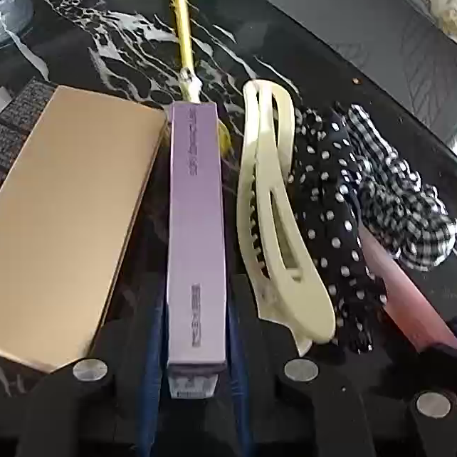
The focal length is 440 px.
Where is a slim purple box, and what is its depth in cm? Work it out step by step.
Position in the image: (193, 240)
Endpoints: (167, 250), (225, 250)
Size in the image = 225 - 167 = 58 px
Real size ≈ 1.5 cm
Distance from the camera = focal length * real size / size in the image = 440 * 1.5 / 58 = 11.4 cm
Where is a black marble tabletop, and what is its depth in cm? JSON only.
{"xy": [65, 33], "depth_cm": 24.0}
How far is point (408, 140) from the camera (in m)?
0.240
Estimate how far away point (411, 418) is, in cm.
6.4
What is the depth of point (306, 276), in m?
0.144
